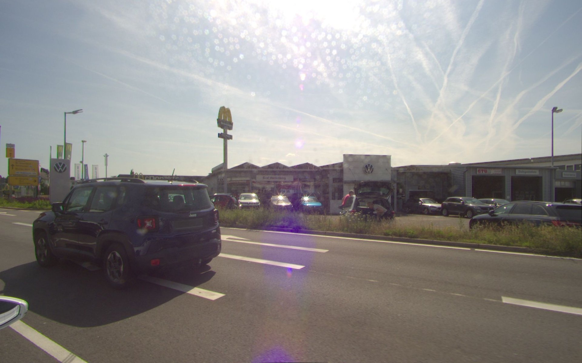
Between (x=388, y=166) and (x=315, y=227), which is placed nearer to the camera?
(x=315, y=227)

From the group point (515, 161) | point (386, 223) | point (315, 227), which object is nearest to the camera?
point (386, 223)

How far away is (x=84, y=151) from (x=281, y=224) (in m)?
38.2

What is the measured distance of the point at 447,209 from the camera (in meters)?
23.9

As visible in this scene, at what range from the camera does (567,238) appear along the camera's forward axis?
636cm

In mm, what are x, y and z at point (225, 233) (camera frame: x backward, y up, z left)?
(-5163, -784, 1150)

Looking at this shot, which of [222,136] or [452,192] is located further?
[222,136]

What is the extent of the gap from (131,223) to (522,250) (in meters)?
7.88

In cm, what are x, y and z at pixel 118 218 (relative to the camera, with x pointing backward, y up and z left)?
(-445, -45, 259)

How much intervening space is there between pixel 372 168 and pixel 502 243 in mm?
19524

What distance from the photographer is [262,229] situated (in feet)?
34.3

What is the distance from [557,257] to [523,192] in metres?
33.4

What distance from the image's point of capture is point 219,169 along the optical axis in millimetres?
32505

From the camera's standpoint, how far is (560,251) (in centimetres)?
626

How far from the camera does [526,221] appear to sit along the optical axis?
7.05 m

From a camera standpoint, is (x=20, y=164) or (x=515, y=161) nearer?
(x=20, y=164)

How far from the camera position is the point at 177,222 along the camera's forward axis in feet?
14.3

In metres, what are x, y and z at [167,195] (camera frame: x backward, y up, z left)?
(-4.48, -0.13, 1.87)

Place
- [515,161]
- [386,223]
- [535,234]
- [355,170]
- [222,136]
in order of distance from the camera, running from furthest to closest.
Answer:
[515,161], [222,136], [355,170], [386,223], [535,234]

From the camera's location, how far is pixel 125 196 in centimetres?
457

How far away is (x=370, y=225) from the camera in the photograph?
8967 millimetres

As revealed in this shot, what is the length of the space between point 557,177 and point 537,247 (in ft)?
105

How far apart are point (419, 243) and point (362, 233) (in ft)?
5.40
